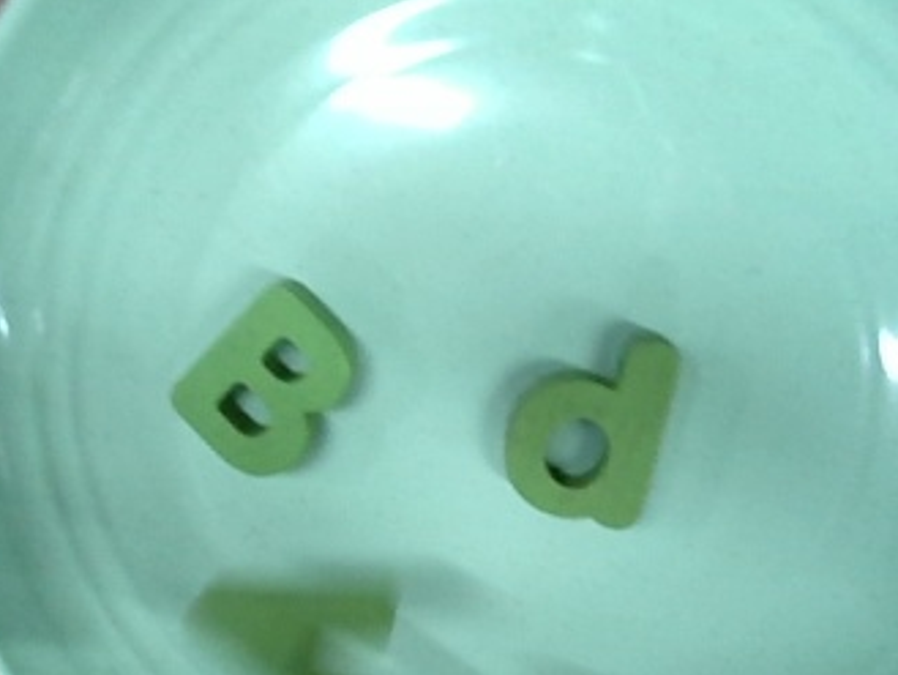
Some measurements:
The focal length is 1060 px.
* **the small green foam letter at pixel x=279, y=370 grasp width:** 3 centimeters
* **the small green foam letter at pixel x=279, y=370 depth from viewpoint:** 18 centimeters
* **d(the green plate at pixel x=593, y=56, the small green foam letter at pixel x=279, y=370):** 7 centimeters
